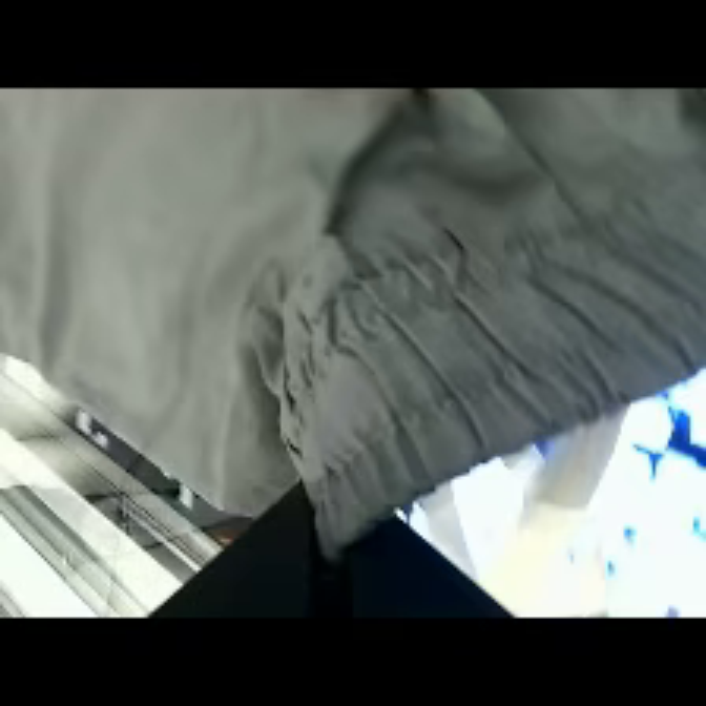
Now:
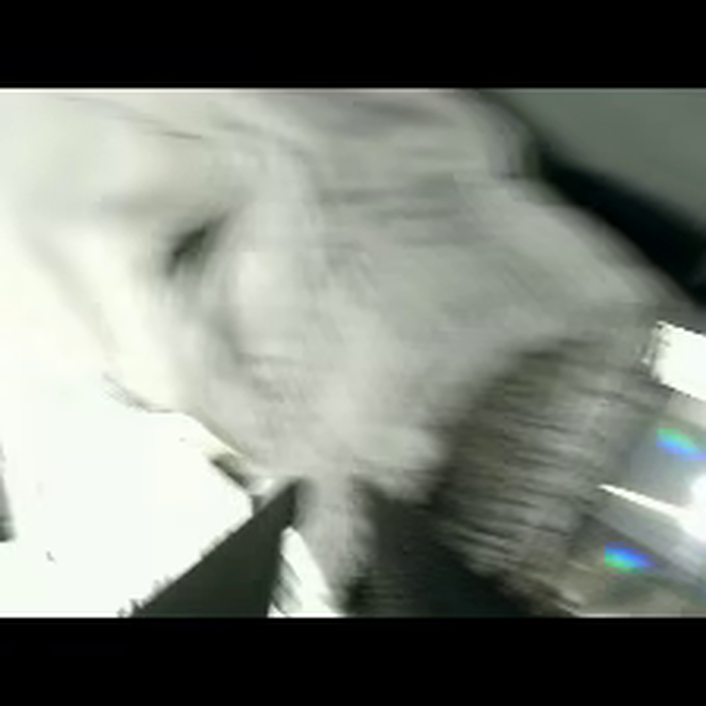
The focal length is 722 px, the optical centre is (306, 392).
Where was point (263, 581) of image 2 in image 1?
on the gripper
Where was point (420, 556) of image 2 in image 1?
on the gripper
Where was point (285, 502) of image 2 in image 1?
on the gripper
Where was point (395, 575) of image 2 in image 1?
on the gripper
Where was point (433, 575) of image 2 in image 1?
on the gripper
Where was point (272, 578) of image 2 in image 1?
on the gripper
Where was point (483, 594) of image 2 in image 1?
on the gripper
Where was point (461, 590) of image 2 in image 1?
on the gripper
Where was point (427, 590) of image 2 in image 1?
on the gripper
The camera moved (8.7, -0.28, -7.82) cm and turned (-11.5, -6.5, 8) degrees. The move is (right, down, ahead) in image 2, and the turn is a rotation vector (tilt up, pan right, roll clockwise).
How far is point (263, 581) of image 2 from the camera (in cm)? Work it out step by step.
Match in image 1: it moves with the camera, so can't triangulate
Depth by eye ≈ 13.3 cm
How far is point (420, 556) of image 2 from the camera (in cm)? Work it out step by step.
Match in image 1: it moves with the camera, so can't triangulate
Depth by eye ≈ 14.3 cm
